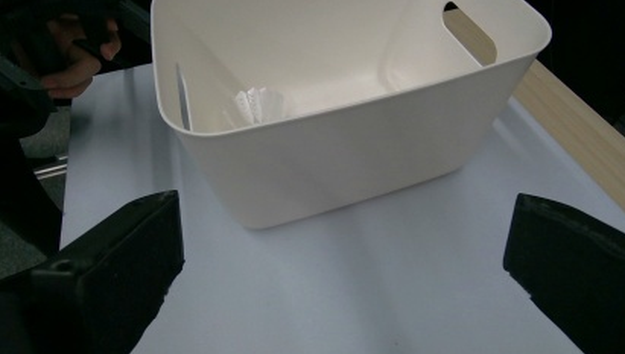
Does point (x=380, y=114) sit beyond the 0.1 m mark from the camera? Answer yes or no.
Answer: Yes
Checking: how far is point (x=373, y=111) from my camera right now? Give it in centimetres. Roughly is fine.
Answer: 20 cm
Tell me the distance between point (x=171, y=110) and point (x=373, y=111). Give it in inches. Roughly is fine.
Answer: 5 in
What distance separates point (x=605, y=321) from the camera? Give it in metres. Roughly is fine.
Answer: 0.06 m
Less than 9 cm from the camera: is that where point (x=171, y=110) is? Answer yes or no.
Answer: No
